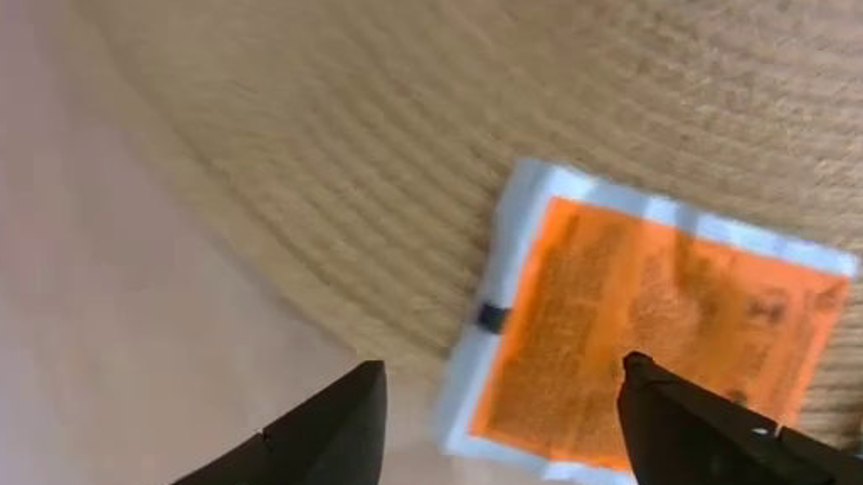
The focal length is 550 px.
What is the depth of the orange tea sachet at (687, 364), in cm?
12.0
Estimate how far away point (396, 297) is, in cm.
12.2
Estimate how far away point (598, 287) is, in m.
0.115
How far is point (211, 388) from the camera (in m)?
0.128
